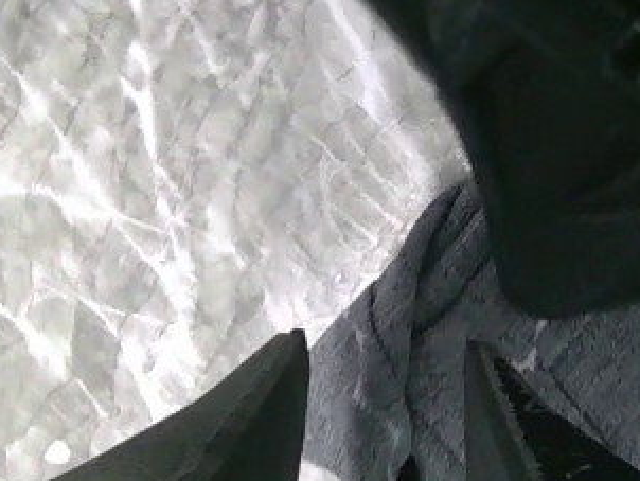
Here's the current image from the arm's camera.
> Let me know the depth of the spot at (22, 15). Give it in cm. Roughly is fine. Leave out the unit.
21
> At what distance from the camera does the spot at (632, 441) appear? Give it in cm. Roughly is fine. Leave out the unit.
16
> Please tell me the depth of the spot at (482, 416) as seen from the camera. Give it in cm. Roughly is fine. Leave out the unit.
11
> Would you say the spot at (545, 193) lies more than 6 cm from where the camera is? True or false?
True
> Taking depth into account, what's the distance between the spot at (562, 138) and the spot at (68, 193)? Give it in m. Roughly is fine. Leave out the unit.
0.14
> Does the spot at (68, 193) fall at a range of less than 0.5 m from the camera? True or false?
True
